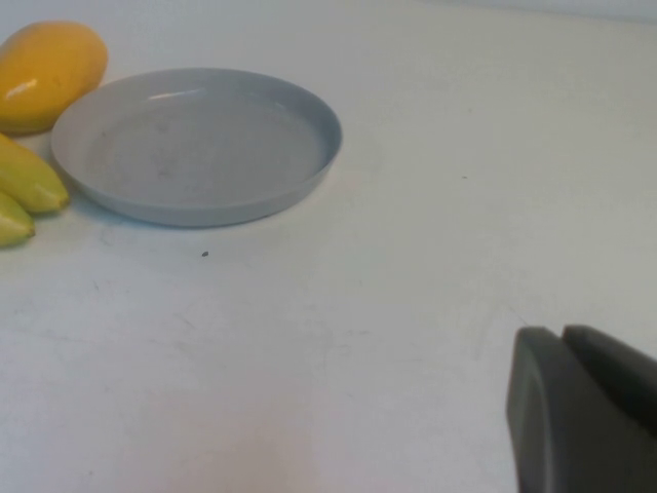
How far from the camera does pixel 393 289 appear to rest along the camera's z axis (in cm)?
35.7

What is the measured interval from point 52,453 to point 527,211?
323mm

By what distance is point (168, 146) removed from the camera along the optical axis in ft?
1.482

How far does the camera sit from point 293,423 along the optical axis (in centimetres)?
28.6

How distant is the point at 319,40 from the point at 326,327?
15.38 inches

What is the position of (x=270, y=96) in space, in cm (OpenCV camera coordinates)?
(-4.0, -12.9, 50.7)

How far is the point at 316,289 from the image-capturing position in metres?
0.352

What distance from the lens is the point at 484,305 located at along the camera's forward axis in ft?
1.156

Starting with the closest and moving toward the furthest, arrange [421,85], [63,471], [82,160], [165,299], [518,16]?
[63,471] < [165,299] < [82,160] < [421,85] < [518,16]

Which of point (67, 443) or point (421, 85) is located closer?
point (67, 443)

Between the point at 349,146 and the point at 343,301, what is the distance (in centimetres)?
16.9

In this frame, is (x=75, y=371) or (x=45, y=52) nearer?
(x=75, y=371)

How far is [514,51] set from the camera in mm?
642

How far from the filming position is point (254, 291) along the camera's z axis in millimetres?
349

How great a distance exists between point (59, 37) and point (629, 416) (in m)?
0.487

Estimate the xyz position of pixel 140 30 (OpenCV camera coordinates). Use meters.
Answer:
(-0.176, -0.219, 0.611)

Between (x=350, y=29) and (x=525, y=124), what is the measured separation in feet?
0.768

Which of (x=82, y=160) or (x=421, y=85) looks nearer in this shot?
(x=82, y=160)

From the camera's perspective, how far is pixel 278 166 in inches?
17.36

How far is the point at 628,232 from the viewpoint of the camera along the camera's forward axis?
1.364ft

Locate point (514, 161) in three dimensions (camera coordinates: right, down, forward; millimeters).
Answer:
(149, -70, 474)

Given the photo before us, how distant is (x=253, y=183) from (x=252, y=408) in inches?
7.11

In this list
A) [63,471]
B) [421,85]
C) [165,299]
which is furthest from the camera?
[421,85]
